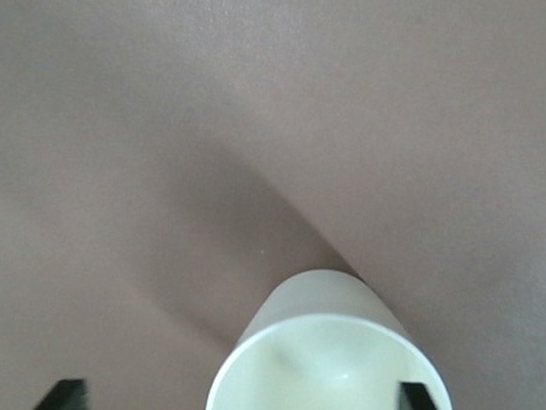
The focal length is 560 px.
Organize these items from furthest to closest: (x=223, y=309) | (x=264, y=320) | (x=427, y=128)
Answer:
1. (x=223, y=309)
2. (x=427, y=128)
3. (x=264, y=320)

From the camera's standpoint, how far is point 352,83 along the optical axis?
0.762 ft

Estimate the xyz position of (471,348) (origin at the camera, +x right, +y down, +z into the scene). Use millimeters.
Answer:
(89, 64, 251)

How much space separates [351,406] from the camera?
9.30 inches

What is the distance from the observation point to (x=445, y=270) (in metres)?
0.244

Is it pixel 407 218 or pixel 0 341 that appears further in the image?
pixel 0 341

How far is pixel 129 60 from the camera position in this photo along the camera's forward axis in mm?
236

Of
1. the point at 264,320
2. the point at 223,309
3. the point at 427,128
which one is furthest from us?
the point at 223,309

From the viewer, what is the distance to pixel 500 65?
0.745 feet

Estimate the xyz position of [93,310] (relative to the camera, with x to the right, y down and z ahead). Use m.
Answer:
(-0.083, 0.049, 0.259)

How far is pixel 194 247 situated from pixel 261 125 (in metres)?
0.061

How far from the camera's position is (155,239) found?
0.251m

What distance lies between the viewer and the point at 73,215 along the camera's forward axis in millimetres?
251

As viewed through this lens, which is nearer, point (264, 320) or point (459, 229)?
point (264, 320)

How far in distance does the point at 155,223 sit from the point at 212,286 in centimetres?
3.8

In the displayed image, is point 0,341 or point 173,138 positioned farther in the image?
point 0,341

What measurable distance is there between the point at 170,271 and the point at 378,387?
0.104 meters

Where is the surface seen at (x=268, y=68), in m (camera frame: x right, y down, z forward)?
(-0.002, -0.057, 0.233)

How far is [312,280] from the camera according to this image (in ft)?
0.745

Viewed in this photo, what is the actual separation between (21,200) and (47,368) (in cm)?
8.1

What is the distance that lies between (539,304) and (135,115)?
194 millimetres

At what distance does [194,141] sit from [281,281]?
7.3 centimetres

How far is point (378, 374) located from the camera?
242 mm
